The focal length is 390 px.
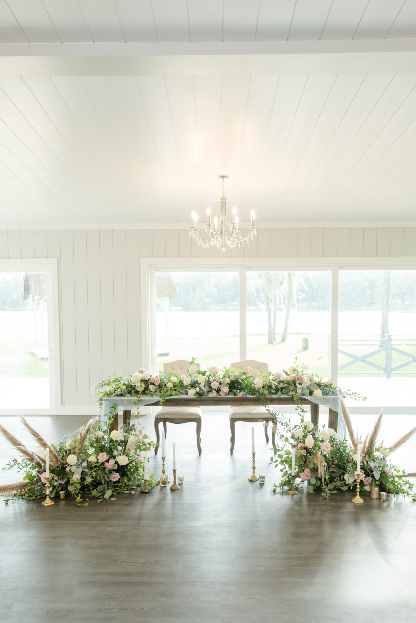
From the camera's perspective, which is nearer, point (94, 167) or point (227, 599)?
point (227, 599)

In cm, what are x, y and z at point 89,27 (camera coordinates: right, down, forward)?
(-53, -126, 174)

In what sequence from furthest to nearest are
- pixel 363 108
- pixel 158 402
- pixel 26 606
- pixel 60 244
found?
1. pixel 60 244
2. pixel 158 402
3. pixel 363 108
4. pixel 26 606

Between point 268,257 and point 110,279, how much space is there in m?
2.12

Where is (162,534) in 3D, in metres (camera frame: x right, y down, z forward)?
(-0.28, 1.40, 2.45)

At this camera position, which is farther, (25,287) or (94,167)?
(25,287)

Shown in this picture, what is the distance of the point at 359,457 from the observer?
2.88 metres

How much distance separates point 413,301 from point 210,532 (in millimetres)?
4245

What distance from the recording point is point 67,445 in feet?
9.95

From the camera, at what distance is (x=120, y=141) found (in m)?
2.75

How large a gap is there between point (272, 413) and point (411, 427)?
2318 millimetres

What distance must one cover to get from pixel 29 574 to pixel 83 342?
333cm

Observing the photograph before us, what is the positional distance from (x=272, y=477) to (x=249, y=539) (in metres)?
0.91

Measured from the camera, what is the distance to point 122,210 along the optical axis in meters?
4.54

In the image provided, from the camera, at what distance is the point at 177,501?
287 centimetres

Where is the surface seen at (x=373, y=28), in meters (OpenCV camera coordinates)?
(0.74, -1.27, 1.75)

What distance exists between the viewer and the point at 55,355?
17.1 ft

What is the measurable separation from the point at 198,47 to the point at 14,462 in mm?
3012

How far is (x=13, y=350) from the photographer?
17.3 feet

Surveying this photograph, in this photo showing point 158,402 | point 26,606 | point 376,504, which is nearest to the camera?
point 26,606

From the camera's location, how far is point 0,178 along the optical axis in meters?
3.46

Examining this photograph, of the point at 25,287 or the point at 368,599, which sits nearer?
the point at 368,599

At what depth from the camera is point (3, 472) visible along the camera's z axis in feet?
11.1
